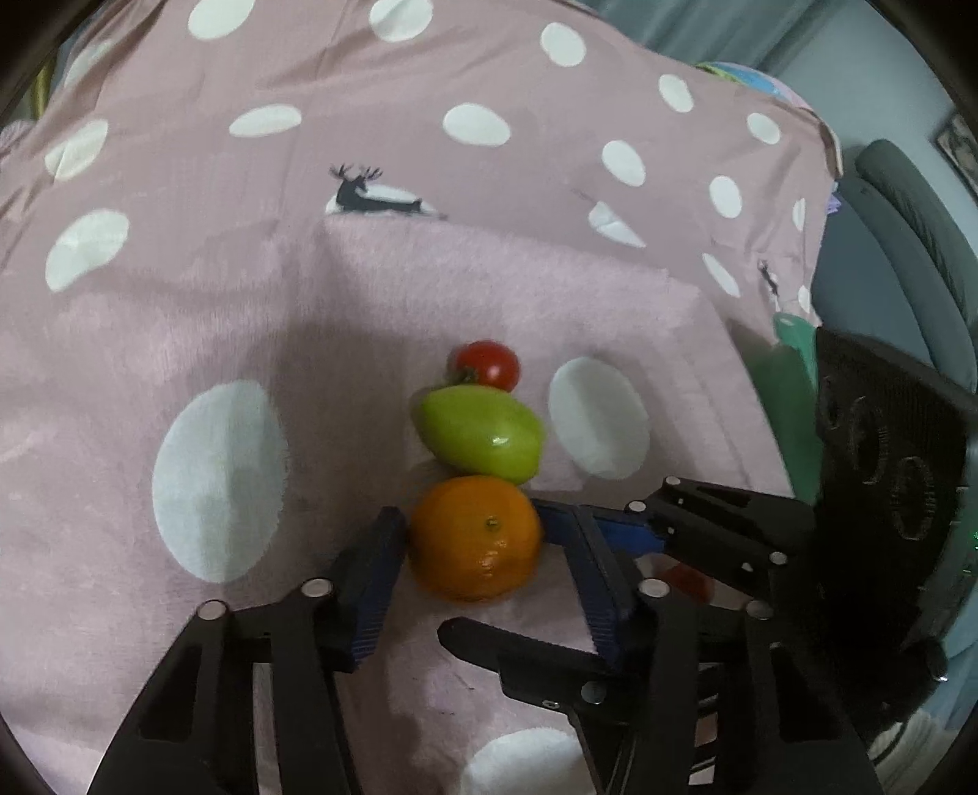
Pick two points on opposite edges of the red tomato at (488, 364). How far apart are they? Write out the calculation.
Real size ≈ 3.1 cm
Edge pixels: (449, 359), (520, 369)
Size in the image = √((520 − 449)² + (369 − 359)²) = 72 px
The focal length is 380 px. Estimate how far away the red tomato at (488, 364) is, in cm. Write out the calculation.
Depth = focal length × real size / size in the image = 380 × 3.1 / 72 = 16.4 cm
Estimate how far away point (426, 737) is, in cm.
10.0
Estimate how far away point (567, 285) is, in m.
0.207
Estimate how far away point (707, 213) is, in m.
0.418
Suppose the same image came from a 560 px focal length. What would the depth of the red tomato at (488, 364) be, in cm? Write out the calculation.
Depth = focal length × real size / size in the image = 560 × 3.1 / 72 = 24.1 cm
